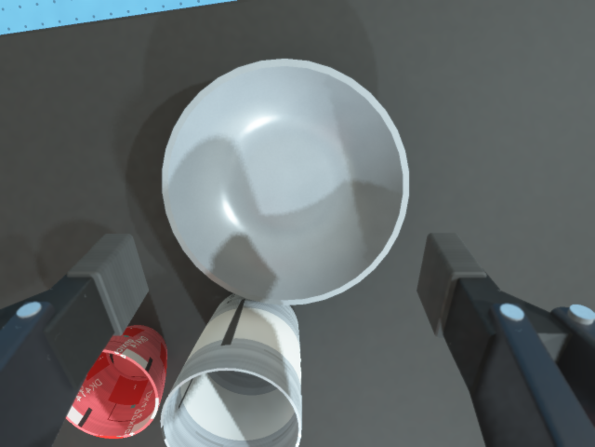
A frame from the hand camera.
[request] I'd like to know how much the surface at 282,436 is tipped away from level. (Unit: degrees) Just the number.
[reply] 89
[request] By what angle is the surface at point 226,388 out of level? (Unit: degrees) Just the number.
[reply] 88
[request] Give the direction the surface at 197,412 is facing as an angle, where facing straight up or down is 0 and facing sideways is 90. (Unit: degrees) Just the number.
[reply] 89
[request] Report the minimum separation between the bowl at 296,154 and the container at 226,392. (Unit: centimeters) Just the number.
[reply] 0.7
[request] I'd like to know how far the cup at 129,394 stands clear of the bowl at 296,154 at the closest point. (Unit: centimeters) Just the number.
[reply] 5.9
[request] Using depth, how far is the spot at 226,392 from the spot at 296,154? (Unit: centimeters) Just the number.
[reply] 14.3
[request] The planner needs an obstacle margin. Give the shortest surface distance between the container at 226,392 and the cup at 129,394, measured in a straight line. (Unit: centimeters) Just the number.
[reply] 1.9
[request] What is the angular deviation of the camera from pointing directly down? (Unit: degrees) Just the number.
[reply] 15
